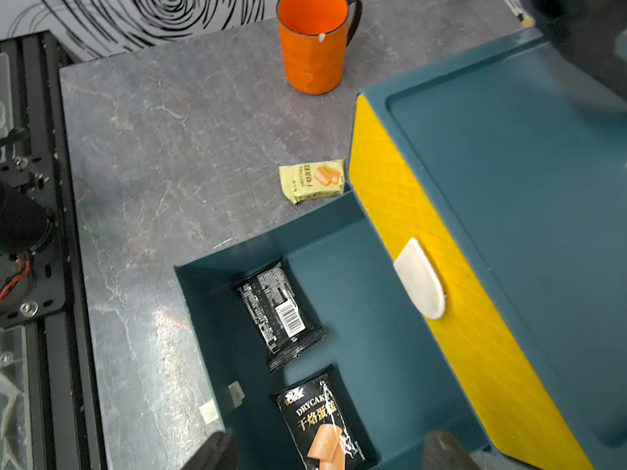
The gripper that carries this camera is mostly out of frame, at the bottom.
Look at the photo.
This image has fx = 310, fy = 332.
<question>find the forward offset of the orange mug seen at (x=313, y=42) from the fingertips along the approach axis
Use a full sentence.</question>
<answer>In the gripper's forward direction, the gap from the tips to the orange mug seen at (x=313, y=42) measures 37.8 cm.</answer>
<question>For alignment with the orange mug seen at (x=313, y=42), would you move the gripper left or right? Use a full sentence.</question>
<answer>To bring the tool in line with the orange mug seen at (x=313, y=42), nudge it left.</answer>
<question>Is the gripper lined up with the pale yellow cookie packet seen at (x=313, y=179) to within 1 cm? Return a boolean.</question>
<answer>false</answer>
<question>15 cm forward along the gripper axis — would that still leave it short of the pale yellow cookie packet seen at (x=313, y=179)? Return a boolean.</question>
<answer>true</answer>
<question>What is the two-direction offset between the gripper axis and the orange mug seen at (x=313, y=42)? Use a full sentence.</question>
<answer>To center the orange mug seen at (x=313, y=42) on the tool axis, the gripper moves 2.4 cm left and 14.9 cm up.</answer>
